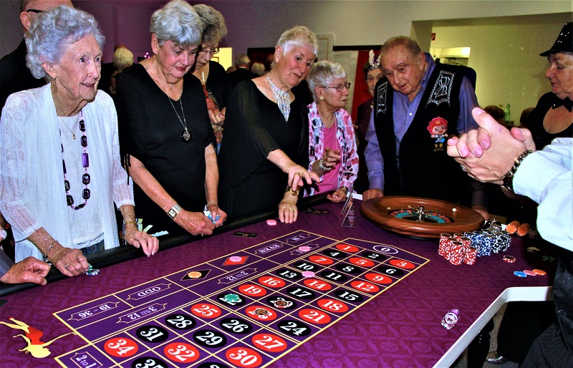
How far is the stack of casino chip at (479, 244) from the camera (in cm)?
198.3
